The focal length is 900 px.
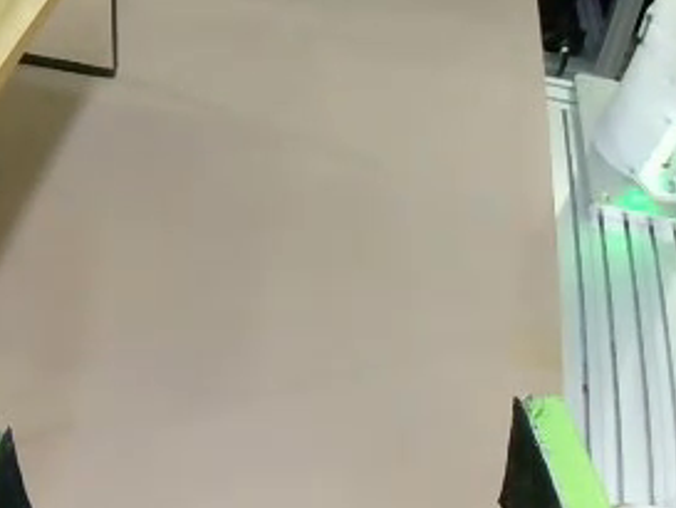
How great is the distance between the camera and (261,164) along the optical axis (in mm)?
717

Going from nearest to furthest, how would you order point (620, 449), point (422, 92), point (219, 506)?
point (219, 506)
point (620, 449)
point (422, 92)

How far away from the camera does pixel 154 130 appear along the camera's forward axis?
2.381ft

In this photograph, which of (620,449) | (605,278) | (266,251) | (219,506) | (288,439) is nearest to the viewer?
(219,506)

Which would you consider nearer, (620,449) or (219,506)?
(219,506)

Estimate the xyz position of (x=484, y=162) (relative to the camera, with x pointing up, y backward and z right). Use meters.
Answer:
(0.076, -0.761, 0.126)

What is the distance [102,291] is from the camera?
60.9cm

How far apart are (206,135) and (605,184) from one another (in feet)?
1.57

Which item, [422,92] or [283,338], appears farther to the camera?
[422,92]

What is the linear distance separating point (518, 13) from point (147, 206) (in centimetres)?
48.6

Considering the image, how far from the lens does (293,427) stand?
564 mm

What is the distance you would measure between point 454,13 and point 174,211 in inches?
16.10

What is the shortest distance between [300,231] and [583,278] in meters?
0.35

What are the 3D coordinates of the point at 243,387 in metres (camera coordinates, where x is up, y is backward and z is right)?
(-0.087, -0.577, -0.059)

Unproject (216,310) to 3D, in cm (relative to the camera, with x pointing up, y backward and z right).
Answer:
(-4.0, -61.4, -8.2)

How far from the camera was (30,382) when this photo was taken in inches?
21.59

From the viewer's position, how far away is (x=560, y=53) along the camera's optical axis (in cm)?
222.9

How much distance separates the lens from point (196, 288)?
0.62 meters

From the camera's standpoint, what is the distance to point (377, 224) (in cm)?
69.2

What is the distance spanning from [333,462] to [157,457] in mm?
108

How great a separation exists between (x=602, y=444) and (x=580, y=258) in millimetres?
217

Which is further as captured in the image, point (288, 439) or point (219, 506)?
point (288, 439)

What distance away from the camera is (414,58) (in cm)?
84.6
